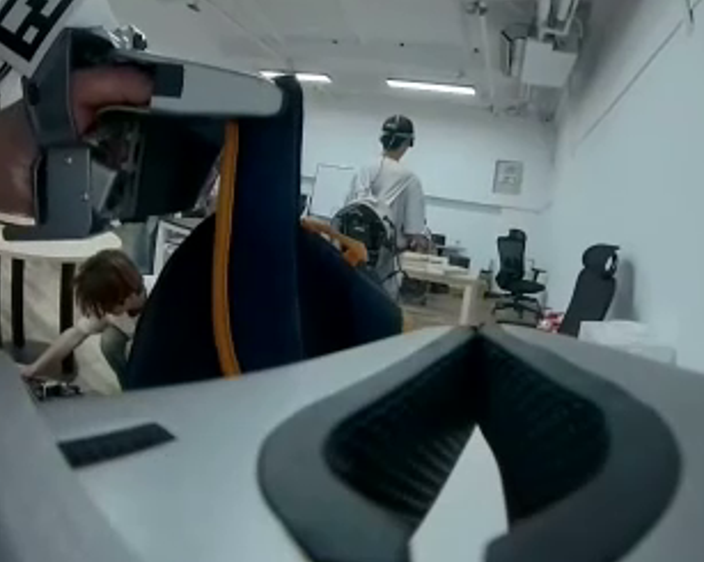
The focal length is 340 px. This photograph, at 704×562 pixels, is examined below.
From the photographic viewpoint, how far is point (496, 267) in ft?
16.00

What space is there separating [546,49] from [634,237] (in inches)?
79.12

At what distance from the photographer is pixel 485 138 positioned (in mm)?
4551

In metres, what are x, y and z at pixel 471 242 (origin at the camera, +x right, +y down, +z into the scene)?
(1.720, -0.517, 4.943)

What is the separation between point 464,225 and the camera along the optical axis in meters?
4.93

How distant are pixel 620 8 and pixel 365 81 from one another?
4.08 metres

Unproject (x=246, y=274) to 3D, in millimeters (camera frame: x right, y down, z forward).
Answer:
(-62, -2, 220)

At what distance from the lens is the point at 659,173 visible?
1.04m

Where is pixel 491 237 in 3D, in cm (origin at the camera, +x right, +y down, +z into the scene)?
(200.3, -56.3, 480.7)

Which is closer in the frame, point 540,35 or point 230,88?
point 230,88

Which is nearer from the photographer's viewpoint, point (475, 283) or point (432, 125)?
point (475, 283)

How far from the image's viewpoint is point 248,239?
0.22 m

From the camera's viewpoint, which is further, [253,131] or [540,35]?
[540,35]

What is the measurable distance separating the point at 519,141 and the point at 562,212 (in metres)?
1.66

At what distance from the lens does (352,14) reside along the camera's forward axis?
3.43 meters

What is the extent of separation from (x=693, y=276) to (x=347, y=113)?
5.42 meters

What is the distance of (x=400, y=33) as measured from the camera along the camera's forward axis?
3.56 metres

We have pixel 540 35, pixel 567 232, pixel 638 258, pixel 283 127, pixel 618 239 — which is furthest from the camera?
pixel 567 232

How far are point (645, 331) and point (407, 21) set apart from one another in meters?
3.95

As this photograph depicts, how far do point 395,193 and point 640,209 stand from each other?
132.1 centimetres

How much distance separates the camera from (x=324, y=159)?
5605 mm

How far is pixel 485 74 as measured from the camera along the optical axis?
380.5cm

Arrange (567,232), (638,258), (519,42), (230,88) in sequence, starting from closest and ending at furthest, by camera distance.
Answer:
1. (230,88)
2. (638,258)
3. (519,42)
4. (567,232)
